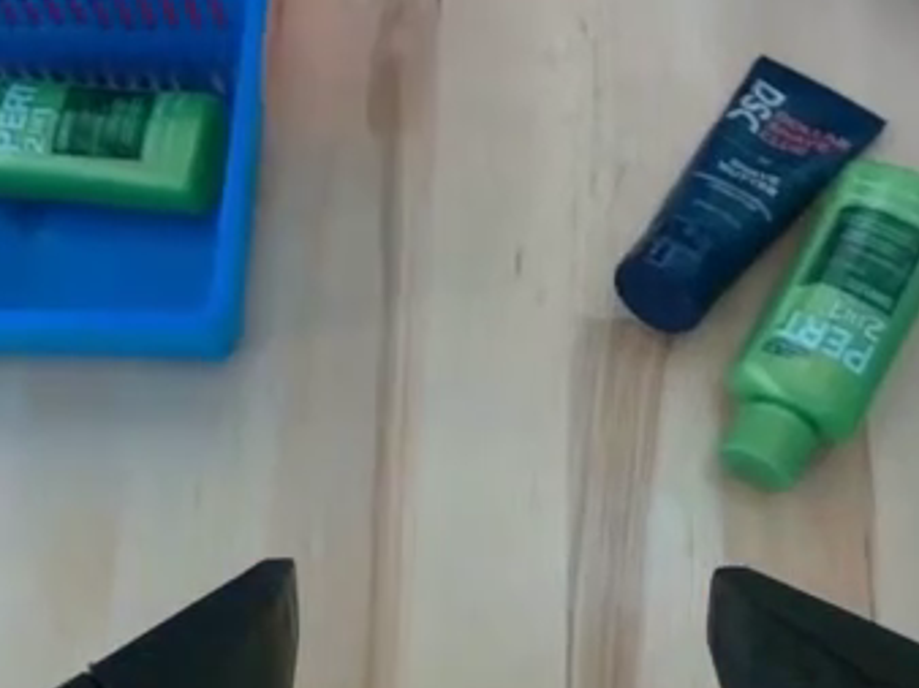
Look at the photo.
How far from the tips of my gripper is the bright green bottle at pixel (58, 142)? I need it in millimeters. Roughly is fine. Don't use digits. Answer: two hundred twenty-nine millimetres
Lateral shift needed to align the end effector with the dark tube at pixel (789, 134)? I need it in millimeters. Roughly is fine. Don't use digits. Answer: right by ninety-nine millimetres
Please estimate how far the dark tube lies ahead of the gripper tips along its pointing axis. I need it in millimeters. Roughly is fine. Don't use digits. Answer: one hundred eighty-six millimetres
